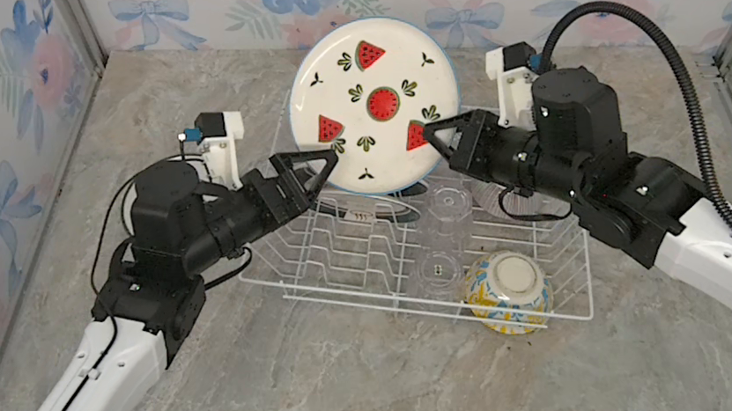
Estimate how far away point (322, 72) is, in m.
0.779
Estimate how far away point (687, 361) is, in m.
0.877
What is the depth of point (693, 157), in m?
1.086
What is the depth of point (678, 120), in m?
1.138
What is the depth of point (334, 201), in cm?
93.9
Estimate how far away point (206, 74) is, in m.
1.205
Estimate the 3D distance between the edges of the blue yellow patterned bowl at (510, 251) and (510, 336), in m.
0.111
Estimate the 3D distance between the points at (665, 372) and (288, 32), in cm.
82.0
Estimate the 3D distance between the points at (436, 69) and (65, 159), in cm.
74.2
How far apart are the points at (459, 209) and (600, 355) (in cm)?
27.1
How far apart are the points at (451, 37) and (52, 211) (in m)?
0.752
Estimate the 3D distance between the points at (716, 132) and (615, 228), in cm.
70.9
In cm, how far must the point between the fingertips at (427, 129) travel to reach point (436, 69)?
6.8
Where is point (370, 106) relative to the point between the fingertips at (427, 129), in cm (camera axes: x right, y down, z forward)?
-6.4, -2.6, 2.2
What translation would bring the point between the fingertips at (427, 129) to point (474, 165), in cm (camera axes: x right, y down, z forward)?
3.8, 3.5, -9.8
